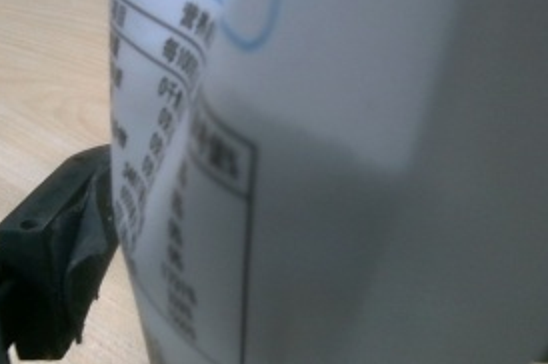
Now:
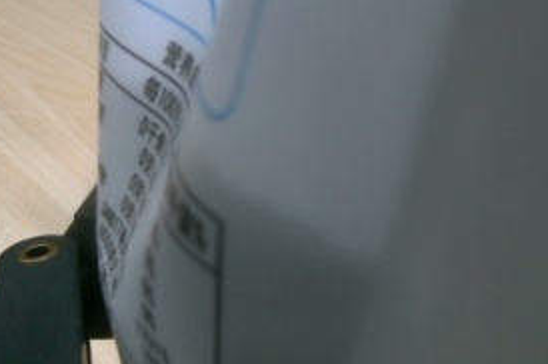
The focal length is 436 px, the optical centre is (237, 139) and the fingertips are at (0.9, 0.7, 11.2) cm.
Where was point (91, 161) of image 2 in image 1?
[46, 139]
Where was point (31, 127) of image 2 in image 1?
out of view
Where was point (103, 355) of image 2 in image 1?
[98, 326]
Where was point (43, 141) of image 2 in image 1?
out of view
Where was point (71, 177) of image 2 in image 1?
[27, 159]
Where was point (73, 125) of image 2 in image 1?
[21, 108]
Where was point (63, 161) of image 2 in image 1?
[15, 145]
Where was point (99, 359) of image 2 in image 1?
[90, 333]
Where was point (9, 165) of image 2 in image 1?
out of view
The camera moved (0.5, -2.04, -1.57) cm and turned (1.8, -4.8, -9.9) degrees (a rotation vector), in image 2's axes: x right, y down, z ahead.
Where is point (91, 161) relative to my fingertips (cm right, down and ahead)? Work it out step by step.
Same point in image 1: (46, 139)
Lens distortion: small
With the camera's turn undone = (46, 139) rotated by (-1.8, 4.8, 9.9) degrees = (90, 124)
Parallax in y = 124 - 161 = -37 px
Pixels from centre = 124 - 139 = -15 px
Depth = (focal length · move down - pixels from centre · move ahead) / parallax = (436 · (-2.04) - (-15) · (-1.57)) / (-37) = (-889.44 - 23.55) / (-37) = -912.99 / (-37) = 24.7 cm
Right of the camera = (x - centre x) · depth / focal length = (91 - 237) · 24.7 / 436 = -8.3 cm
Down from the camera = (y - centre y) · depth / focal length = (161 - 139) · 24.7 / 436 = 1.2 cm
From the fingertips = (right, down, depth) - fingertips = (-8.3, 1.2, 24.7) - (0.9, 0.7, 11.2) = (-9.2, 0.5, 13.5) cm
Would closing now pinch that exact spot? no
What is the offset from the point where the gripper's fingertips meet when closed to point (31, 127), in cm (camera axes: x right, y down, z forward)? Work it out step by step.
Same point in image 1: out of view, so can't triangulate
Estimated depth ≈ 26.8 cm
Right of the camera = (x - centre x) · depth / focal length = (31 - 237) · 26.8 / 436 = -12.7 cm
Down from the camera = (y - centre y) · depth / focal length = (127 - 139) · 26.8 / 436 = -0.7 cm
From the fingertips = (right, down, depth) - fingertips = (-12.7, -0.7, 26.8) - (0.9, 0.7, 11.2) = (-13.6, -1.4, 15.6) cm
Would closing now pinch that exact spot? no
